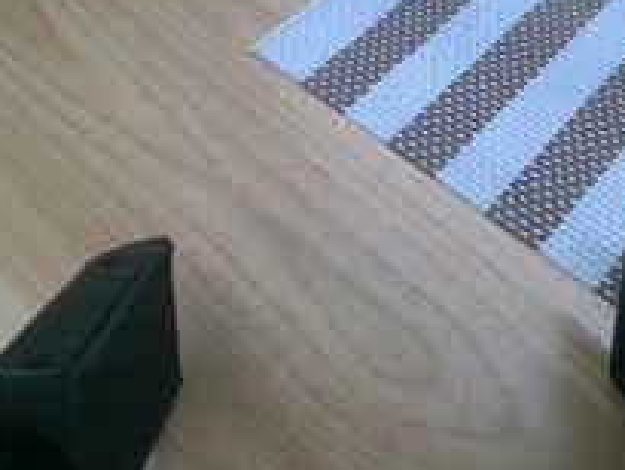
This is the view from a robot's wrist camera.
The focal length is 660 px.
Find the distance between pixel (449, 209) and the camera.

11.4 centimeters.

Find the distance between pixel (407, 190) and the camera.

11.6 centimeters.

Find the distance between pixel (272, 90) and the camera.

12.9 centimeters.

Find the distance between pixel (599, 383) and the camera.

9.8 centimeters.

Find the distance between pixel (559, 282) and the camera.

10.6 centimeters.

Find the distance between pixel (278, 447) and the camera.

9.5 centimeters.

